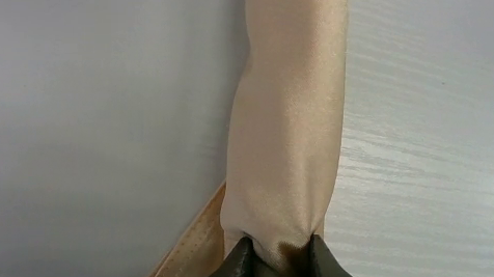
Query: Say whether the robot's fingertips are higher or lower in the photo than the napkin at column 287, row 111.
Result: lower
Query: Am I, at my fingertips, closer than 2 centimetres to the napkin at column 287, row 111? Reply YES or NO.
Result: NO
